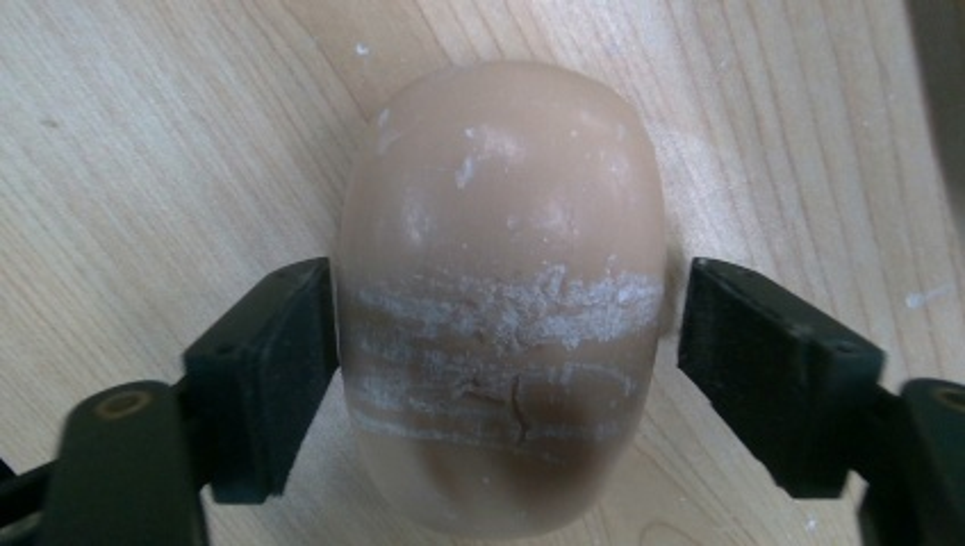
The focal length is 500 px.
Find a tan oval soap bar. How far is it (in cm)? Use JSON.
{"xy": [501, 228], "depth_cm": 6.8}
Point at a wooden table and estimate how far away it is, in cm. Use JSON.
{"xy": [137, 137], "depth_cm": 9.7}
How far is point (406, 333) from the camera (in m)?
0.07
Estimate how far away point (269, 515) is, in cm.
12.1
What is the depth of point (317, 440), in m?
0.12
